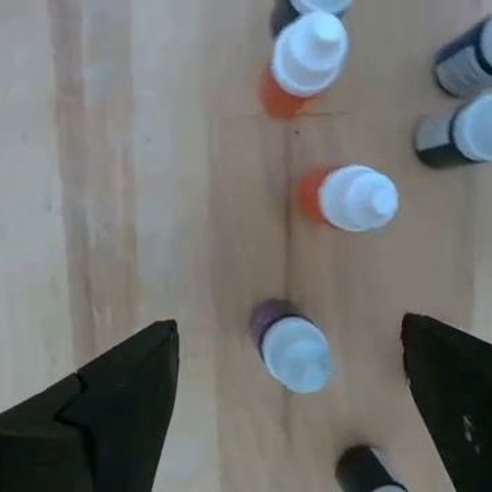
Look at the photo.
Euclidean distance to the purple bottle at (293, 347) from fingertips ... 0.8 cm.
